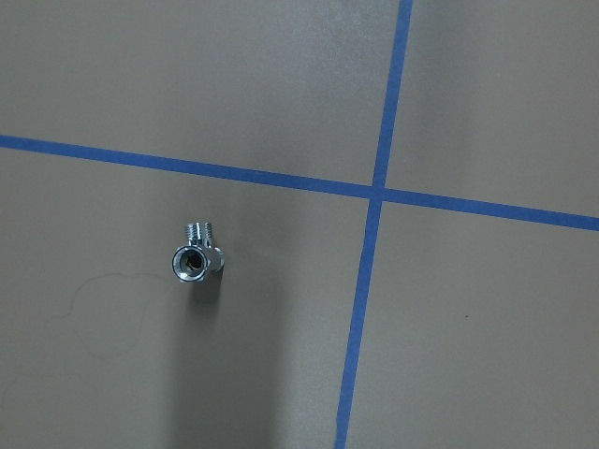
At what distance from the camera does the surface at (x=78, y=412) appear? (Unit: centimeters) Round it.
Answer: 35 centimeters or so.
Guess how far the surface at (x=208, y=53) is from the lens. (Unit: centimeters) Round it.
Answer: Roughly 34 centimeters.
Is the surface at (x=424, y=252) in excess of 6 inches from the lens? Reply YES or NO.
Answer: YES
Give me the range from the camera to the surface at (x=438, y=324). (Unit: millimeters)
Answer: Close to 334 millimeters.
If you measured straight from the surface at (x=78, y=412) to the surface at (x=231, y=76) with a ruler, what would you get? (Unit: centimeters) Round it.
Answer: About 30 centimeters apart.
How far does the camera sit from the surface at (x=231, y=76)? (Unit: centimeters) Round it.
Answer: Its depth is about 34 centimeters.
